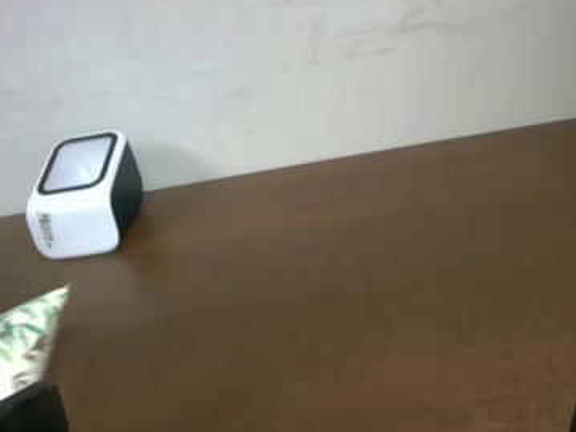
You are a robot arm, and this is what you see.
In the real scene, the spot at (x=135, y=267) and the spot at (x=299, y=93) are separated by 0.257 m, point to point.
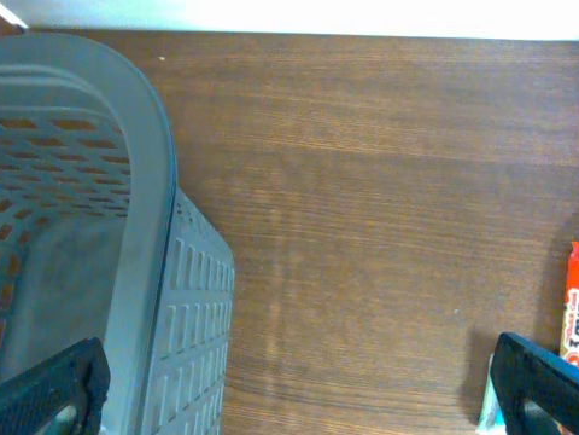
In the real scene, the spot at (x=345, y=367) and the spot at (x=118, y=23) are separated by 0.510 m, point to point.
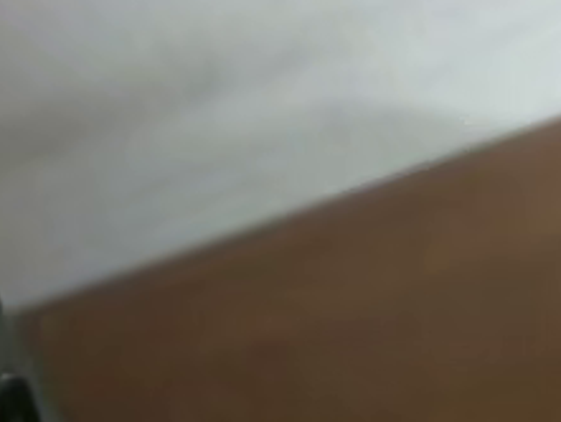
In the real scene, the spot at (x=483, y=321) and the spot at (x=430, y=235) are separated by 0.113 m, point to point.
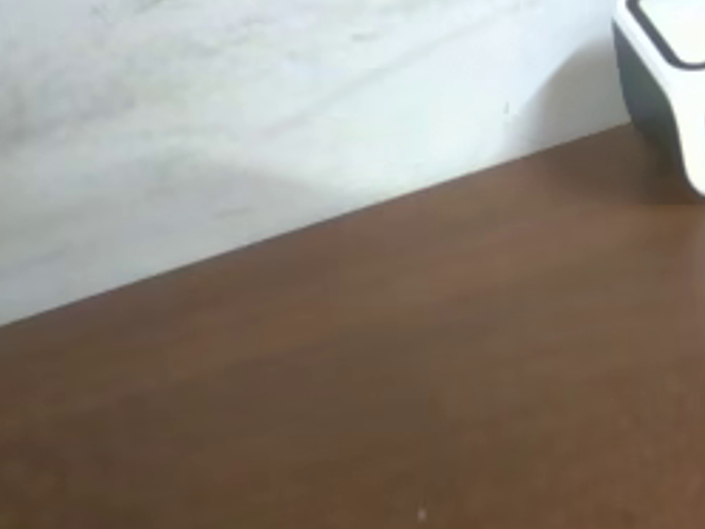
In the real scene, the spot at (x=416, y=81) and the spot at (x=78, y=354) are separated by 0.274 m, point to point.
